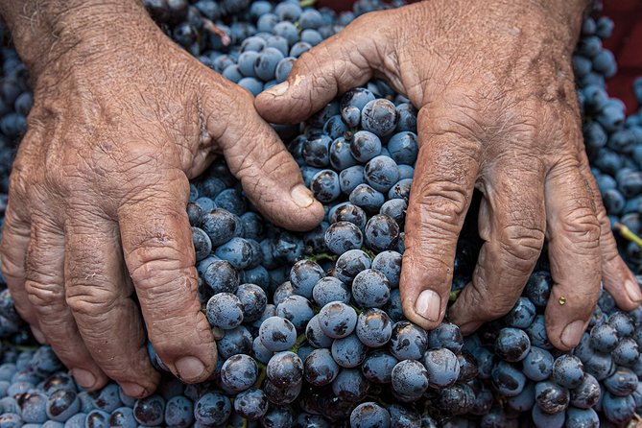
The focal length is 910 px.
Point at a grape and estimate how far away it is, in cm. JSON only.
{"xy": [441, 367], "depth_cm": 33.4}
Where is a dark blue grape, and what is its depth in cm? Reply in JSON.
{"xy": [370, 289], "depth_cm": 33.6}
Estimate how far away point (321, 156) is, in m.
0.387
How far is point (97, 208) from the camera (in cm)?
37.1
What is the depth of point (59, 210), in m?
0.380
